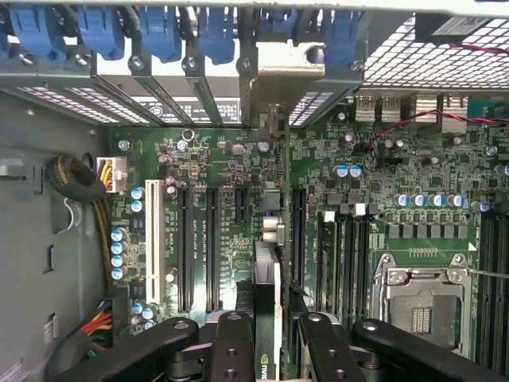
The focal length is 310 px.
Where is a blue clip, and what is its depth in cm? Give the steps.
Position in the image: (215, 33)
Edges: (198, 36), (233, 36)
Size in pixels = 233 - 198 = 35 px
Real size ≈ 1.2 cm
Distance = focal length × real size / size in pixels = 310 × 1.2 / 35 = 10.6 cm
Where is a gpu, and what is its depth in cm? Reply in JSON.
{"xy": [268, 311], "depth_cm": 12.7}
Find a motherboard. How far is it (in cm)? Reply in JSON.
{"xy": [207, 167], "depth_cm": 22.6}
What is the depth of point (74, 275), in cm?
19.2
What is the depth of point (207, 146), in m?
0.225
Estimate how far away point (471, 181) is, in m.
0.231
